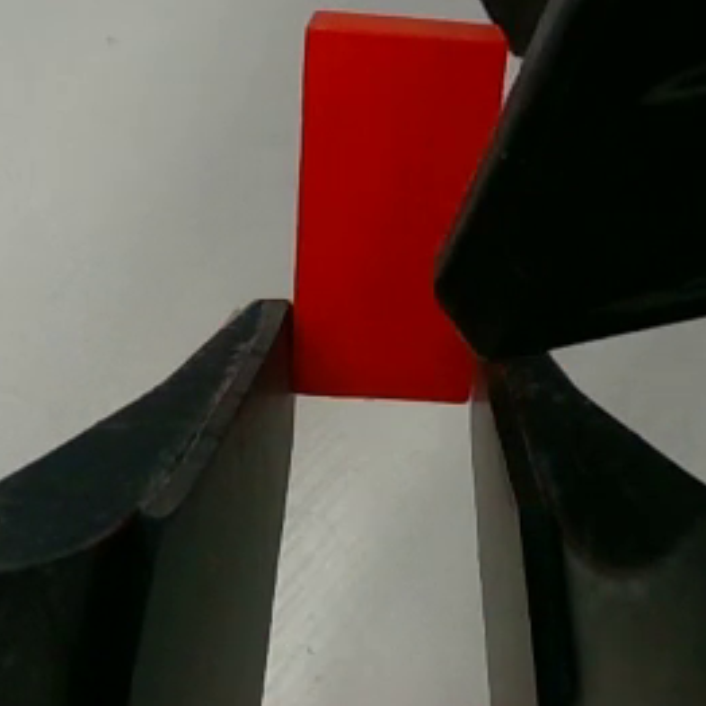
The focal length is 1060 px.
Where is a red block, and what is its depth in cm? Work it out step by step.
Location: (400, 90)
Edge pixels: (387, 398), (407, 21)
Size in the image = sqrt((407 - 387)^2 + (398 - 21)^2) = 378 px
True size: about 4.9 cm
Depth = focal length * true size / size in the image = 1060 * 4.9 / 378 = 13.7 cm
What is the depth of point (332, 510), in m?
0.349
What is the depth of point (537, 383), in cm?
11.0
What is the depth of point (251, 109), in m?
0.404
